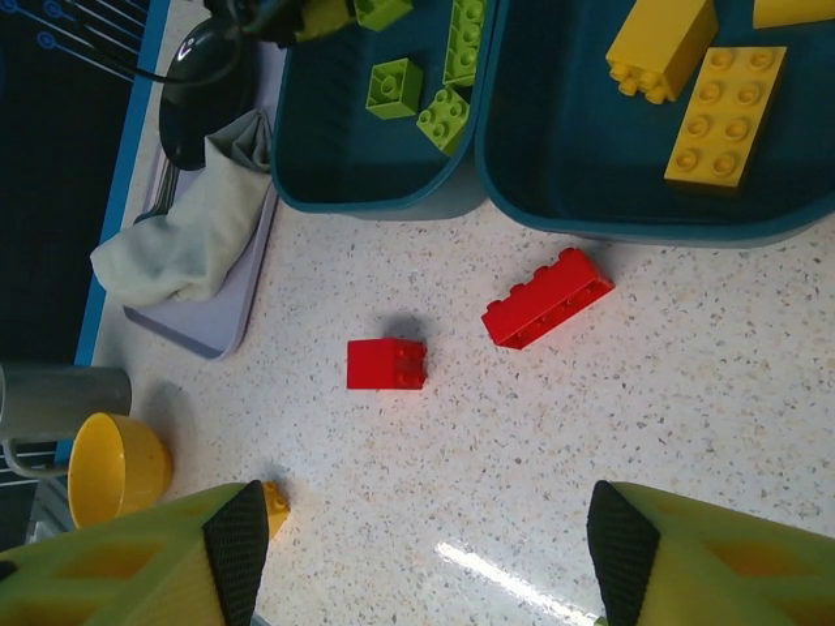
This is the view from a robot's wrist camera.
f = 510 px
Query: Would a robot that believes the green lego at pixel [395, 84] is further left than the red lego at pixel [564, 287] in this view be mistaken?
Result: No
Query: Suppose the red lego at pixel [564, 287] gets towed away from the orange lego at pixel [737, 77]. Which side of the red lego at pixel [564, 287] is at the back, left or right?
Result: Right
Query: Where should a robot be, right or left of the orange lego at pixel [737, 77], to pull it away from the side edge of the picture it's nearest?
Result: Left
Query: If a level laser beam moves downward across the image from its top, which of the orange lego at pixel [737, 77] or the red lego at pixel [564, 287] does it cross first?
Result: The orange lego
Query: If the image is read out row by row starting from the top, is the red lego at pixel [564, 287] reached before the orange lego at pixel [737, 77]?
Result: No
